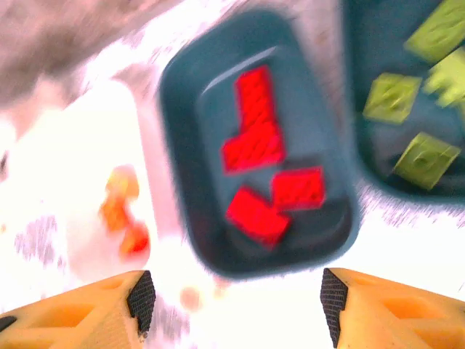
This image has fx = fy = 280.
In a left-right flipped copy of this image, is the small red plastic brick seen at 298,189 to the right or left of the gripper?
Left
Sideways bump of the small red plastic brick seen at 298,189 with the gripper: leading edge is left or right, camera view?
Right
